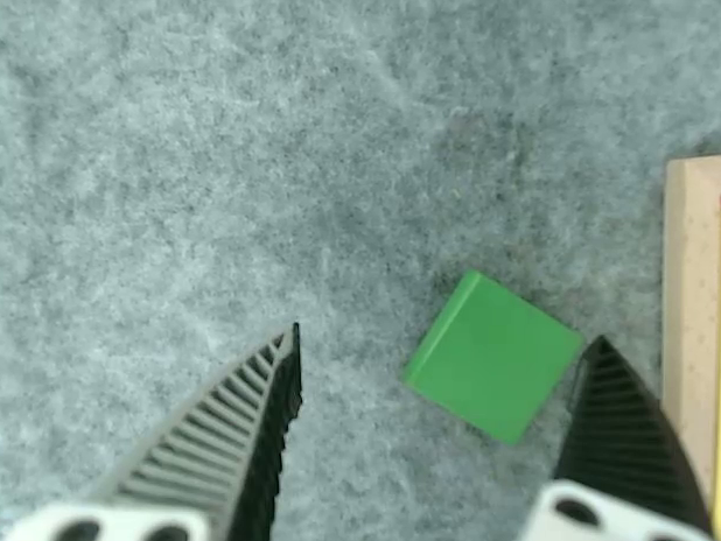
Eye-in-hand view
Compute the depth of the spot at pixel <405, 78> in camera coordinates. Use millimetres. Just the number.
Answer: 127
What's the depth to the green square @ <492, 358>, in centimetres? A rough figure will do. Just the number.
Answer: 13
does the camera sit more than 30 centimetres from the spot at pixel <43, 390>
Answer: No.
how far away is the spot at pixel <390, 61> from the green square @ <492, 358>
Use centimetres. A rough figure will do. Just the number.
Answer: 8
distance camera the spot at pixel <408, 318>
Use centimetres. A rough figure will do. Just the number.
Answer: 14
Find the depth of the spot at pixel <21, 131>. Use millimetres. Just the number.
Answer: 122
